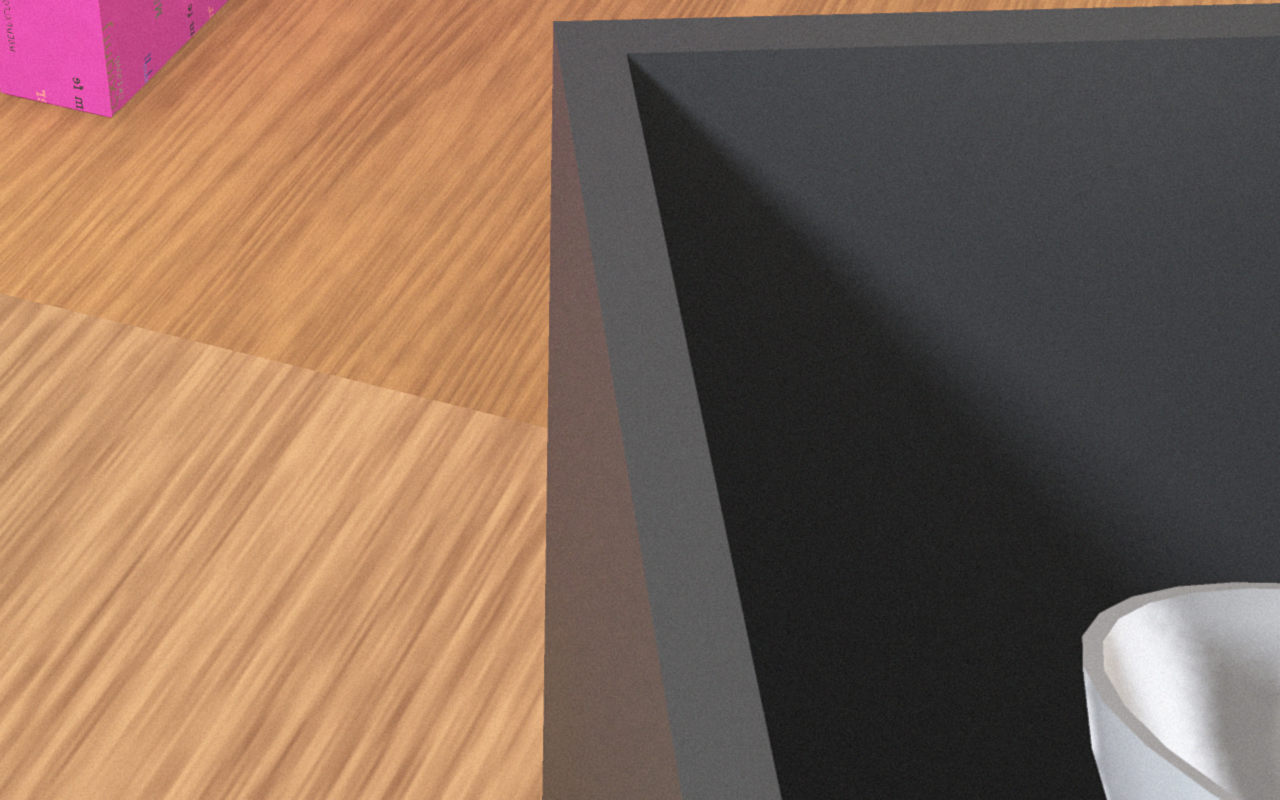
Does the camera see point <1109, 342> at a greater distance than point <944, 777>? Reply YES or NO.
NO
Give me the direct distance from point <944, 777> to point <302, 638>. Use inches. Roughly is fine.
Approx. 7 inches
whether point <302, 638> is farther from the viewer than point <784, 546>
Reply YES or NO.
YES
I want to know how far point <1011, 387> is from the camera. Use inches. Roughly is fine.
Approx. 20 inches
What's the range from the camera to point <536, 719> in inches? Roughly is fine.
Approx. 24 inches
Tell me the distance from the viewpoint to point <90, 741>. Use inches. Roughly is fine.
Approx. 24 inches
